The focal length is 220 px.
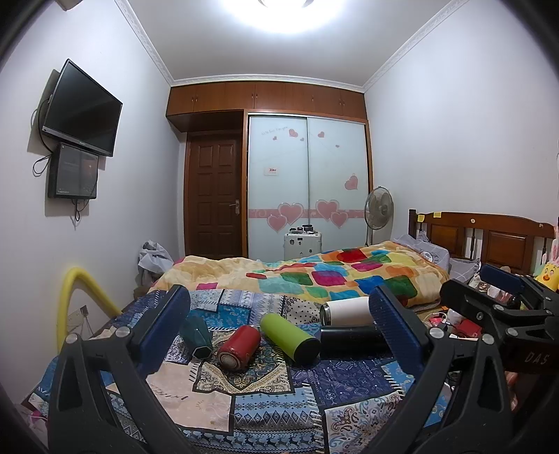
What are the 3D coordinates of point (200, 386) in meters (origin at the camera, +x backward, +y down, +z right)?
(-0.284, 0.290, -0.143)

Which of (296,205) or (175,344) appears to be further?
(296,205)

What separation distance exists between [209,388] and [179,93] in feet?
9.738

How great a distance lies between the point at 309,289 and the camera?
883mm

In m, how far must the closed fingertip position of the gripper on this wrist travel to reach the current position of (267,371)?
0.336

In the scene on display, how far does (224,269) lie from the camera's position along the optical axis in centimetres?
107.0

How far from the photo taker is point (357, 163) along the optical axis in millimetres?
2464

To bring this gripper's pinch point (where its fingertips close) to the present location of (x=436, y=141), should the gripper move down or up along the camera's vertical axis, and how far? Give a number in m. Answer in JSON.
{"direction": "up", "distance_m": 0.711}

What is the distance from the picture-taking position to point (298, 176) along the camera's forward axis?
7.935ft

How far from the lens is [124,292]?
1.369m

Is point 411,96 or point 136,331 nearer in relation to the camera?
point 136,331

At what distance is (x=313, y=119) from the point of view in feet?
7.832

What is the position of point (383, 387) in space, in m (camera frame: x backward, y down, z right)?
(-0.266, 0.288, 0.183)

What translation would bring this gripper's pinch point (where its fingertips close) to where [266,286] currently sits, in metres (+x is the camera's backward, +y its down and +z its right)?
(-0.701, 0.211, -0.054)

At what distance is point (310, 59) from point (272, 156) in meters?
1.261

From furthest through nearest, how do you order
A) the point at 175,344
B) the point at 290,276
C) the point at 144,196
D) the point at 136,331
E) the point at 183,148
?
the point at 183,148 → the point at 144,196 → the point at 290,276 → the point at 175,344 → the point at 136,331

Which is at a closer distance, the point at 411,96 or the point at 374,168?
the point at 411,96

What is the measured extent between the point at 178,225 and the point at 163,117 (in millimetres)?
1523

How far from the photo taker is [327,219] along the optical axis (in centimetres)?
246.3

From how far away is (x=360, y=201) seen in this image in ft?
8.163

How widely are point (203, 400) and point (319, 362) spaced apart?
0.786 ft

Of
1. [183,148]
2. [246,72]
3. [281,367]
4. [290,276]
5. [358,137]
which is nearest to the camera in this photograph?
[281,367]

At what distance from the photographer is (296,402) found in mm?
261

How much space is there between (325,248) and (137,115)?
2484mm

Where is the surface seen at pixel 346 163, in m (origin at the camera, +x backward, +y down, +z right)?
(-2.451, -0.742, 0.799)

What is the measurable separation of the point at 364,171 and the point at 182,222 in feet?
8.498

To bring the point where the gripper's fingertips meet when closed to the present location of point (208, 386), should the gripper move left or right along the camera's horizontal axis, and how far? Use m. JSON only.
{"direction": "left", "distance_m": 0.130}
